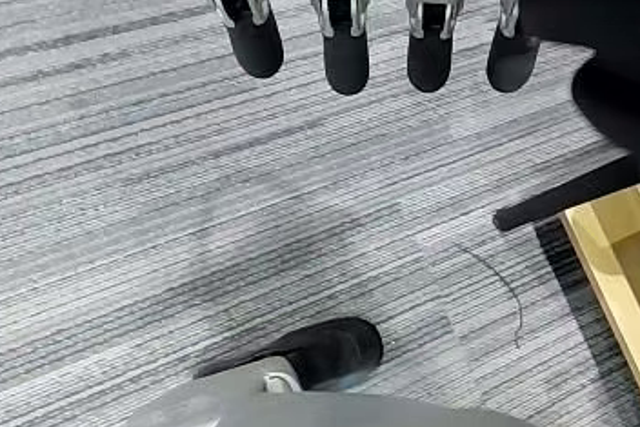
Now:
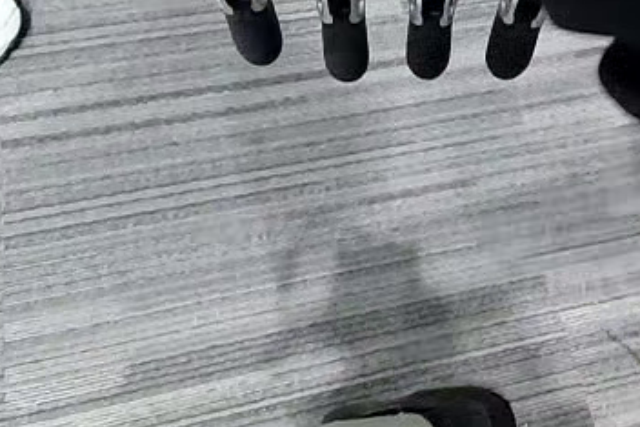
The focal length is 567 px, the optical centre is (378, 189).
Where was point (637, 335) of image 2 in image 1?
[484, 243]
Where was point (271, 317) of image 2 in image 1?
[121, 289]
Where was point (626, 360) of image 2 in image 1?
[477, 268]
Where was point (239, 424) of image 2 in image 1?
[101, 402]
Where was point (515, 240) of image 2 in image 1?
[365, 173]
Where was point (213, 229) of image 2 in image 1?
[40, 207]
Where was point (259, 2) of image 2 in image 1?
on the gripper
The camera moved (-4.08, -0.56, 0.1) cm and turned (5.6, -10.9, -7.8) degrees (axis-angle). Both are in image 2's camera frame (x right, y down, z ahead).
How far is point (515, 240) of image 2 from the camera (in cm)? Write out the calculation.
Match in image 1: (365, 173)
Lens distortion: small
Without the rotation = (365, 173) rotated by (-5.6, 10.9, 7.8) degrees = (472, 234)
Shift in x = 472 − 515 = -43 px
Pixels from centre = 472 − 378 = 94 px
Depth = (focal length × move right − pixels from centre × move ahead) / shift = (567 × (-4.08) − 94 × 0.1) / (-43) = (-2313.36 − 9.4) / (-43) = -2322.76 / (-43) = 54.0 cm
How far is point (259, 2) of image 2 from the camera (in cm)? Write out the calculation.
Match in image 1: it moves with the camera, so can't triangulate
Estimated depth ≈ 17.1 cm
